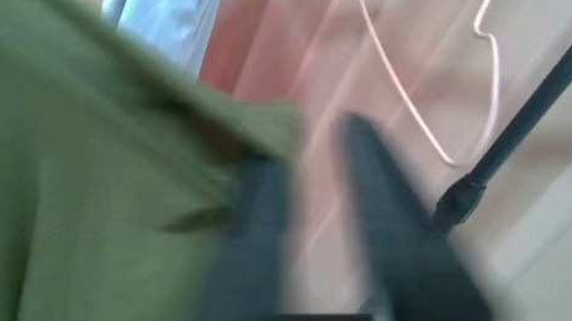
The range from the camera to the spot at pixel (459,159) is 741 millimeters.
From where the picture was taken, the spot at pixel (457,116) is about 708 millimeters away.
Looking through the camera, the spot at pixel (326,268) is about 943 millimeters away.
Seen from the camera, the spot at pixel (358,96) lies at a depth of 745 millimeters.
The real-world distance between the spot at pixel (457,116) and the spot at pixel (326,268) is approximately 457 millimeters.
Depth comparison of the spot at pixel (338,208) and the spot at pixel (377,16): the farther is the spot at pixel (338,208).
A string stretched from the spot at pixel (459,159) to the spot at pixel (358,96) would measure 220 millimeters.
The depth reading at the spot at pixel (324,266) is 940 millimeters.
